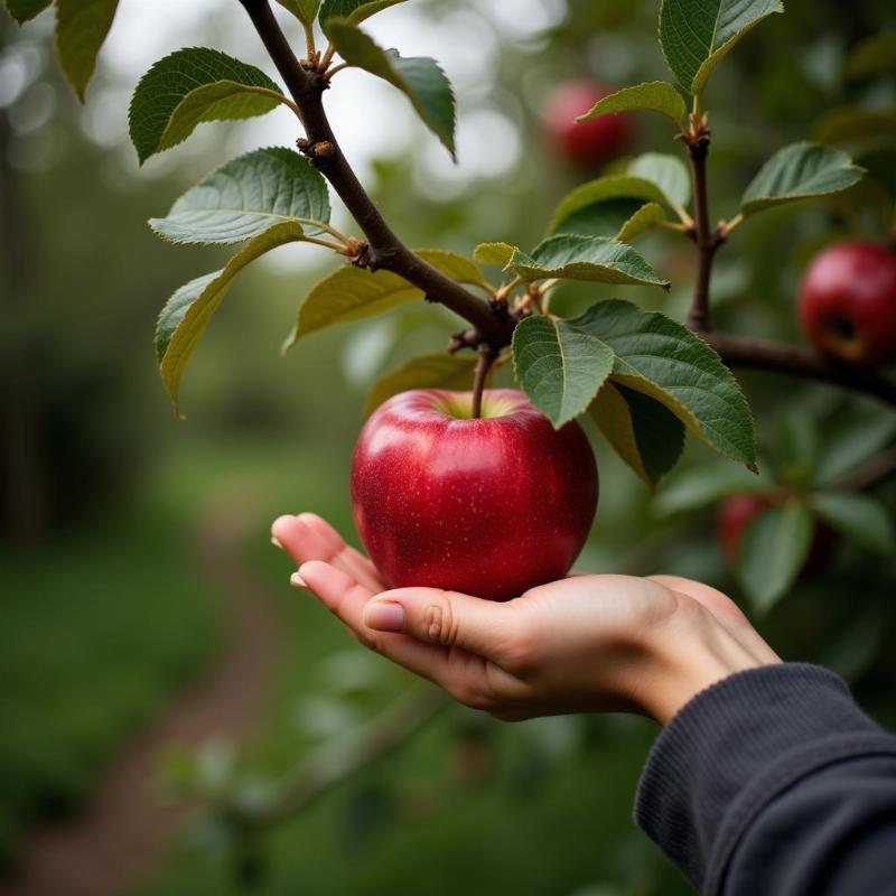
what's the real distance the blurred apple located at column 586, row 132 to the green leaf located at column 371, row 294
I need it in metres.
0.568 m
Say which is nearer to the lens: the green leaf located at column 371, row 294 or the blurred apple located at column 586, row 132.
The green leaf
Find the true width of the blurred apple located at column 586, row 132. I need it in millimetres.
69 mm
